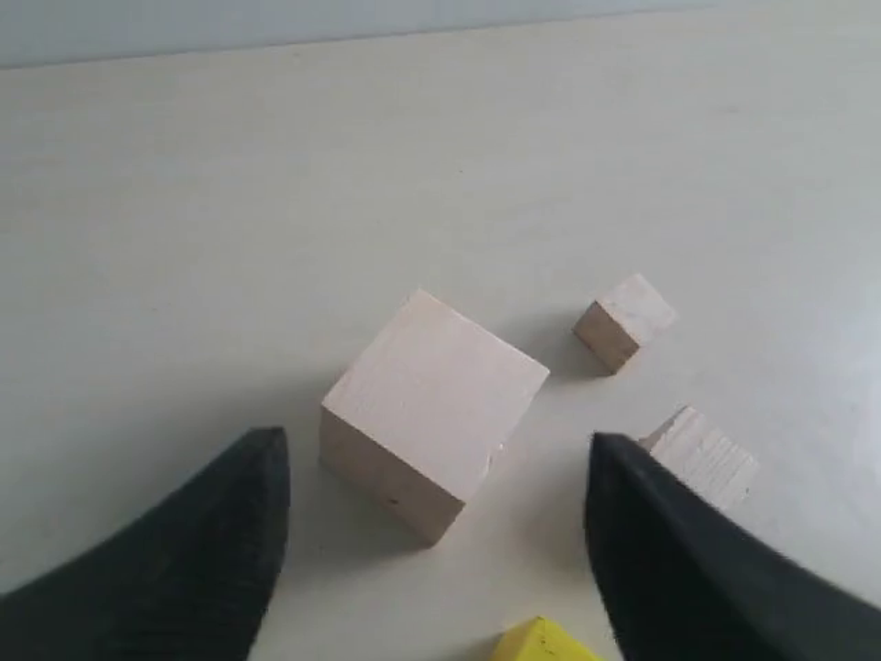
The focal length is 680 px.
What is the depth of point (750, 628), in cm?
6.4
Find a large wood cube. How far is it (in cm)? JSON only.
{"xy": [430, 413], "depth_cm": 30.6}
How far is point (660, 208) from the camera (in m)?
0.514
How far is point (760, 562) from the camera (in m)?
0.078
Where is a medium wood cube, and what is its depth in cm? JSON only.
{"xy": [702, 453], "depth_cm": 34.3}
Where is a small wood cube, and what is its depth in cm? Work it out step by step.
Pixel: (624, 320)
Edge pixels: (590, 349), (655, 292)
Apparent size = sqrt((655 - 590)**2 + (349 - 292)**2) = 86 px
True size ~ 5.3 cm
Depth = focal length * true size / apparent size = 680 * 5.3 / 86 = 41.9 cm
